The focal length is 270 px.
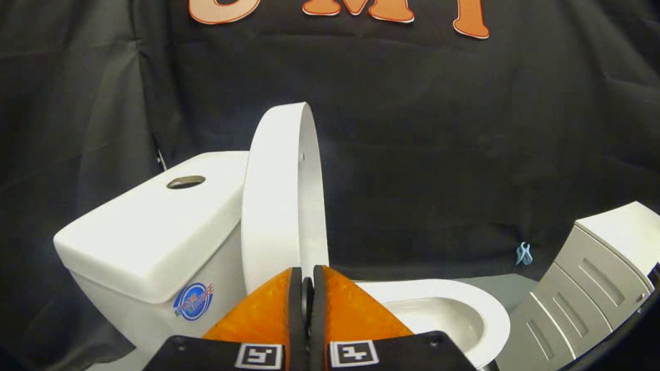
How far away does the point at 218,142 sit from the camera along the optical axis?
96.8cm

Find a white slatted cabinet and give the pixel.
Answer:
(598, 276)

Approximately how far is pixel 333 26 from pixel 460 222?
1046 millimetres

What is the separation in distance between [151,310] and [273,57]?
35.77 inches

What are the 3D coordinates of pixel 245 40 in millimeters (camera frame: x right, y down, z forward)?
(-288, -576, 786)

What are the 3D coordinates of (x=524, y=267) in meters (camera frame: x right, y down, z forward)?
(1.166, 0.591, 1.233)

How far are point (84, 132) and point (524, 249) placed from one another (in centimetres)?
212.5

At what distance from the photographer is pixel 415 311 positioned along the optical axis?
55.3 cm

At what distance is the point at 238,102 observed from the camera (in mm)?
886

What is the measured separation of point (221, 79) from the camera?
2.776 feet

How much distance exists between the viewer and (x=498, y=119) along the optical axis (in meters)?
0.921

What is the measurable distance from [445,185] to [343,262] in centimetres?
58.2

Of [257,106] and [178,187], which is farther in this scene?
[257,106]

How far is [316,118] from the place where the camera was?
0.917 metres

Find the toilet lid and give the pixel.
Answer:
(279, 185)

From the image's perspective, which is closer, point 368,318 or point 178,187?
point 368,318

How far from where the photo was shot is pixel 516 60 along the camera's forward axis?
0.813m

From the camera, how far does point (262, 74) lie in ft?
2.764
